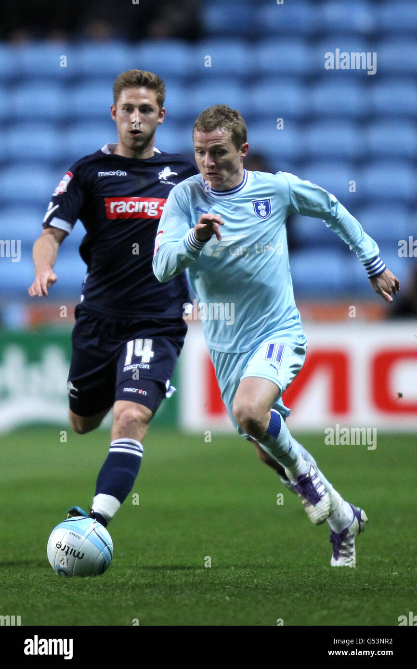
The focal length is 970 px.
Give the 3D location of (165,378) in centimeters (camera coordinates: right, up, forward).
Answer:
(-21, -21, 471)

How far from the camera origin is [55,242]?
191 inches

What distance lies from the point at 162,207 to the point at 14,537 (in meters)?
2.05

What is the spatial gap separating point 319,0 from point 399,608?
1496cm

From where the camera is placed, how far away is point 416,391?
10047 mm

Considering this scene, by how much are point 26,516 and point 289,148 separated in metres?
9.57

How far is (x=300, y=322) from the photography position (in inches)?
186

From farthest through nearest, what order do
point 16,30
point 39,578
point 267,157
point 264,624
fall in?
point 16,30 → point 267,157 → point 39,578 → point 264,624

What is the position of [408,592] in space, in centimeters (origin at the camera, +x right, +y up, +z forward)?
(75, -97, 365)

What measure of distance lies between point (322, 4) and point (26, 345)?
901cm

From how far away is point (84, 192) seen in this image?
500 centimetres

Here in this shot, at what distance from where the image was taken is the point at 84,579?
13.2ft

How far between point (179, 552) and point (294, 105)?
37.7ft

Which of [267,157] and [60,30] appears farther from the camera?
[60,30]

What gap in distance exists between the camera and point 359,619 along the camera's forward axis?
3176 millimetres

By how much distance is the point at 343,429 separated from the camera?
10398 millimetres

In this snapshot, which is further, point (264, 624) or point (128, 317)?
point (128, 317)

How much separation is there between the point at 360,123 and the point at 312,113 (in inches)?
30.8

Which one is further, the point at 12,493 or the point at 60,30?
the point at 60,30

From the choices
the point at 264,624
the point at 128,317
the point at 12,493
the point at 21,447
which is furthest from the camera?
the point at 21,447

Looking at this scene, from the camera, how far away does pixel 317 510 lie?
4.36m

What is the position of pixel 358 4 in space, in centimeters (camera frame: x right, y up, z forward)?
(253, 556, 1631)

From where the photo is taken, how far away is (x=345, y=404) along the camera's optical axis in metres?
10.2
